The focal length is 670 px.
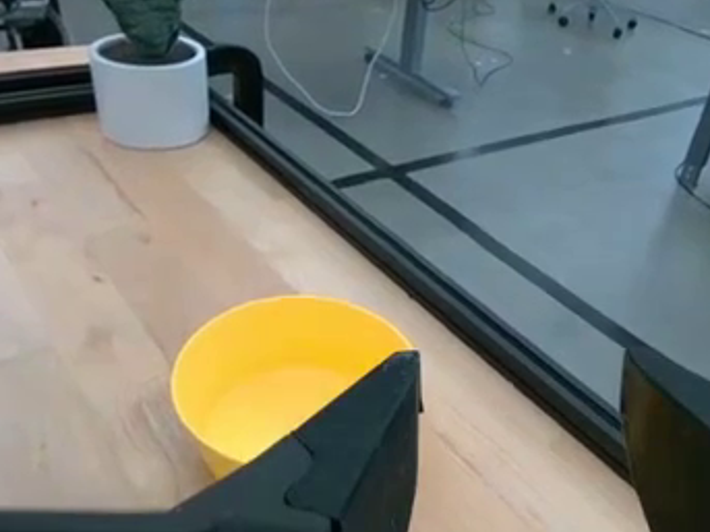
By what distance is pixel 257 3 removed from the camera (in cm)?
442.1

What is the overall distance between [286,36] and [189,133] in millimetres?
3508

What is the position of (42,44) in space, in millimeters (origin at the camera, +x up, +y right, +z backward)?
(765, -1062, -2460)

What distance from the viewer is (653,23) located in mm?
5011

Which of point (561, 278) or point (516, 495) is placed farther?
point (561, 278)

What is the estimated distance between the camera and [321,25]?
13.587ft

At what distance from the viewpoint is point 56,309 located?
438 mm

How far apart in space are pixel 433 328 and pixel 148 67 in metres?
0.36

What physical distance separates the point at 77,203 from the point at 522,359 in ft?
1.17

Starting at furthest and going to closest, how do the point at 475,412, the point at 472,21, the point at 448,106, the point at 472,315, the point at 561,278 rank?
1. the point at 472,21
2. the point at 448,106
3. the point at 561,278
4. the point at 472,315
5. the point at 475,412

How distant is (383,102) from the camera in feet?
10.51

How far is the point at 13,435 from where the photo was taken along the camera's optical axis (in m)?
0.36

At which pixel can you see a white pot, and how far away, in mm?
(148,81), 591 mm

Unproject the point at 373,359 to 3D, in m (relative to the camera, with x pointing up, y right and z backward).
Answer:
(-0.052, 0.012, -0.377)

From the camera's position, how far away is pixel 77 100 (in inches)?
26.61

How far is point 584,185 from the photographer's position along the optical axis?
263.6 centimetres

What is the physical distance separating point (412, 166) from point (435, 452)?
7.752 ft

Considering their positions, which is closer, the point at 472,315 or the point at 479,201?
the point at 472,315
